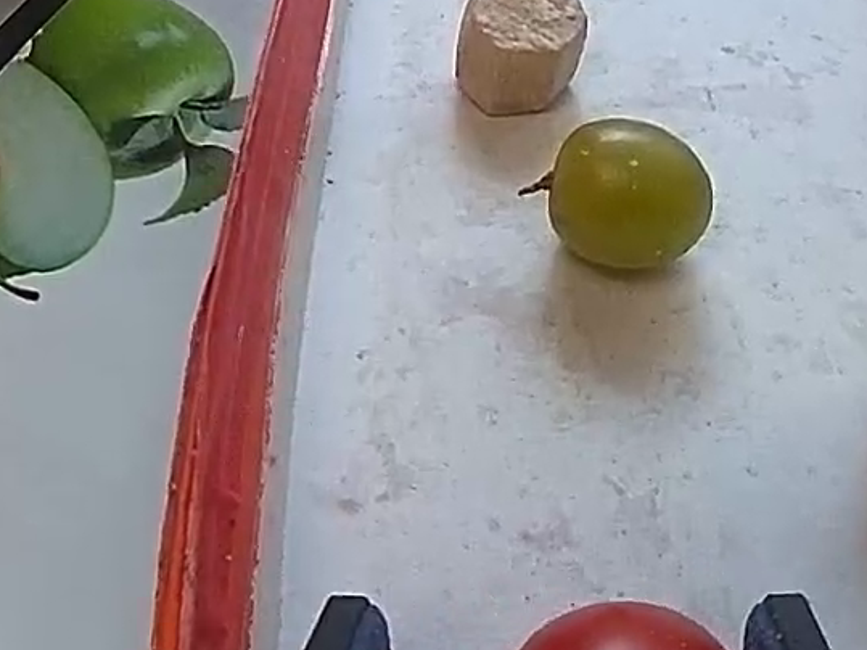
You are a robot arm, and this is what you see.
A hand reaching in from which edge of the photo is less likely to knock the green grape at 626,184, left or right?
Answer:
left
If the robot clears objects from right to left in the image, which does it pick first, the green fruit at 10,192 or the green grape at 626,184?
Answer:
the green grape
